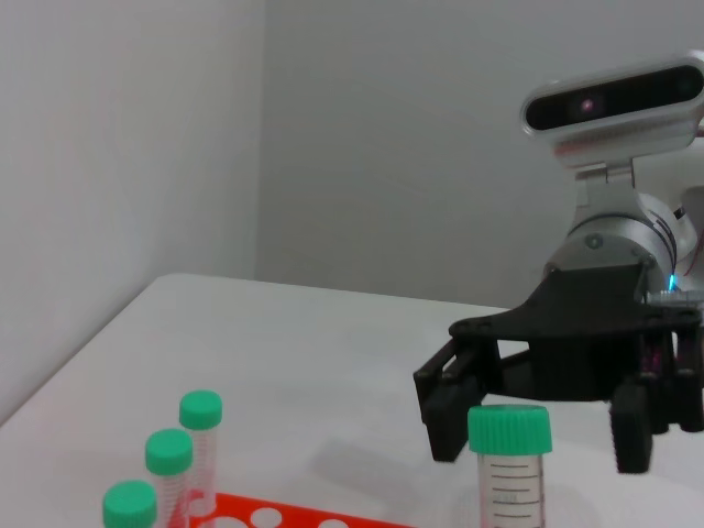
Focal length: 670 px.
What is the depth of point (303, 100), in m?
1.08
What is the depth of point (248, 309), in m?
0.75
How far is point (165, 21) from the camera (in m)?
0.73
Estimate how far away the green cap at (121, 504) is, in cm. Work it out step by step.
Physical size ≈ 2.1 cm
Opposite edges: (102, 504), (155, 504)
Size in pixels = 155 - 102 = 53 px
Depth = focal length * physical size / size in pixels = 670 * 2.1 / 53 = 26.5 cm
